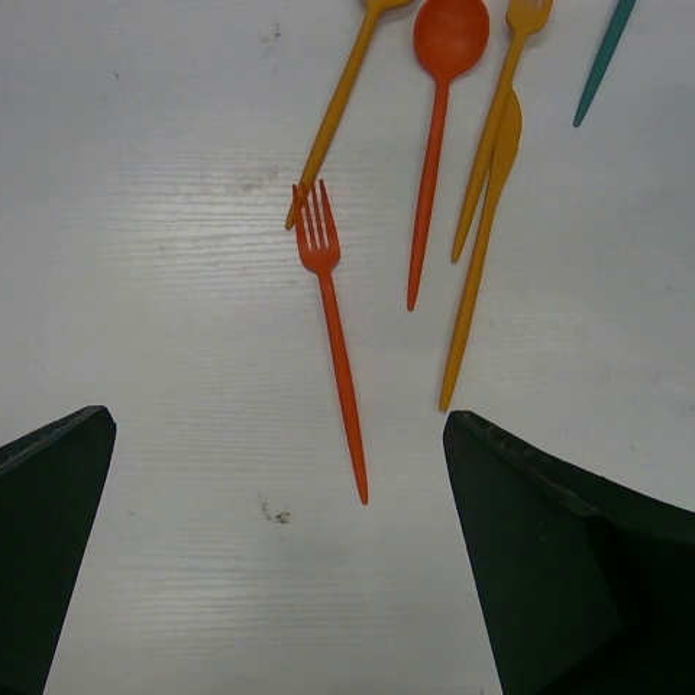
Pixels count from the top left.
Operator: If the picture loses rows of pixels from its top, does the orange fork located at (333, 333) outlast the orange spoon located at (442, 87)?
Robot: yes
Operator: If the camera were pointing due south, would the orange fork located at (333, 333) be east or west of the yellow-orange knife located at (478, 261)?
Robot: east
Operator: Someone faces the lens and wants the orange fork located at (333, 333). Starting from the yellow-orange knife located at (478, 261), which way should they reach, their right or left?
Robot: right
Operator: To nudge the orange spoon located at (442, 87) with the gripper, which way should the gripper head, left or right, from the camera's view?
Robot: right
